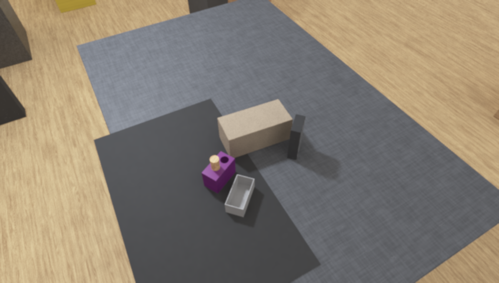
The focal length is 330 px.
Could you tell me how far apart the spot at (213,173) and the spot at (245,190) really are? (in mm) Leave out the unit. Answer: 106
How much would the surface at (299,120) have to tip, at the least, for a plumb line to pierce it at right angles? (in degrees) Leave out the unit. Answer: 0
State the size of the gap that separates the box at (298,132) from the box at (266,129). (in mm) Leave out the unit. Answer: 13
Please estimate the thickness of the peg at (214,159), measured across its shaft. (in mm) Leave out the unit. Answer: 25
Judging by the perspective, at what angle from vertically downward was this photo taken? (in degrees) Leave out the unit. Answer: 40
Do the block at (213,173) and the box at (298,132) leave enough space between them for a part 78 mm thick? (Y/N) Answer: Y
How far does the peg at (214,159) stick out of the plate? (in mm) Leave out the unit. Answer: 38
